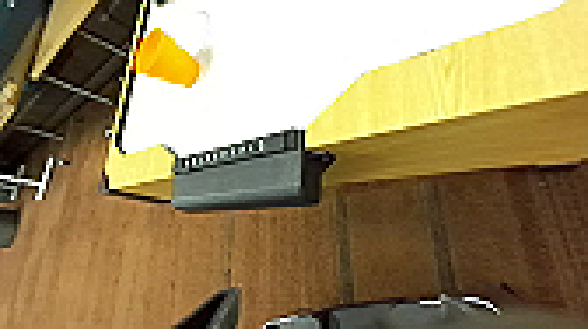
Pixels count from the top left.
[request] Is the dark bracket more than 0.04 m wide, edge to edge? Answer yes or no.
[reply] Yes
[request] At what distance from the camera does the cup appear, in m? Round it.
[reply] About 0.46 m
